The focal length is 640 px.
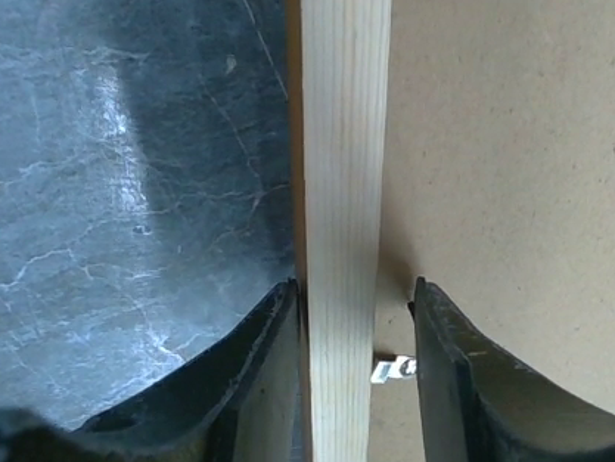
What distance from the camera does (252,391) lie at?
8.9cm

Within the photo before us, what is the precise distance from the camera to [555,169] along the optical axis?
14.4cm

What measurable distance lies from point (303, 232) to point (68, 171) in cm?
4.9

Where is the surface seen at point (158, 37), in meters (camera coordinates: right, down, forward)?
(-0.027, -0.036, 0.120)

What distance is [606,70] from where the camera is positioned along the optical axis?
5.13 inches

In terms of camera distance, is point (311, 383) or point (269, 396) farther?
point (311, 383)

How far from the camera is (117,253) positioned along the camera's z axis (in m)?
0.146

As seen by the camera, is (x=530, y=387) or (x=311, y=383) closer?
(x=530, y=387)

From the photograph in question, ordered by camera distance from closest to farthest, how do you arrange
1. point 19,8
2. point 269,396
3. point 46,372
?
point 269,396
point 19,8
point 46,372

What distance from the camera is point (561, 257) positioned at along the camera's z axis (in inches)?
6.28

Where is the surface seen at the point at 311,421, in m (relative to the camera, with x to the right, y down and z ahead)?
(0.002, 0.048, 0.163)

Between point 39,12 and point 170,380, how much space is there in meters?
0.069

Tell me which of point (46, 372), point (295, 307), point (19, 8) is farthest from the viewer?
point (46, 372)

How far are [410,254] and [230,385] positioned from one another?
7.5 cm

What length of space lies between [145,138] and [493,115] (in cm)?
7.3

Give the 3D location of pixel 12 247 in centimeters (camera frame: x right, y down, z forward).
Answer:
(-6.2, 0.3, 14.1)

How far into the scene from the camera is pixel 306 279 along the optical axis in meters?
0.142

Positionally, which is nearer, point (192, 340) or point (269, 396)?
point (269, 396)

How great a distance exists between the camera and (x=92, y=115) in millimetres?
127

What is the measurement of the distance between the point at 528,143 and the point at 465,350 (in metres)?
0.060

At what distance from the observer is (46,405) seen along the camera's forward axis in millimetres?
169

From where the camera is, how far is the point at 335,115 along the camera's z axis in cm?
12.3

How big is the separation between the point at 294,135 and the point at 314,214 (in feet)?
0.055
